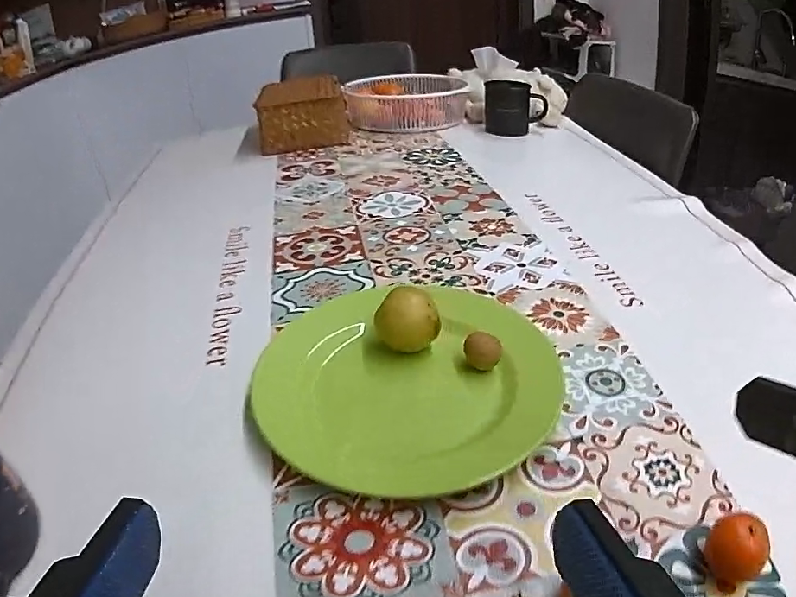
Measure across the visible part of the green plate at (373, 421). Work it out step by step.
Physical size ~ 21.1 cm
Edge pixels: (250, 395), (563, 390)
Apparent size = sqrt((563 - 250)**2 + (395 - 390)**2) = 313 px
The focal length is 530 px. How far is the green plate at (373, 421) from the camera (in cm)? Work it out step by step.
Distance from the camera = focal length * physical size / apparent size = 530 * 21.1 / 313 = 35.7 cm
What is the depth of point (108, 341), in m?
0.466
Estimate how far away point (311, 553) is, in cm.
28.2
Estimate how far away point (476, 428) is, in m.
0.335
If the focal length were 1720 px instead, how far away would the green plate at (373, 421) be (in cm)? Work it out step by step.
Distance from the camera = focal length * physical size / apparent size = 1720 * 21.1 / 313 = 115.9 cm
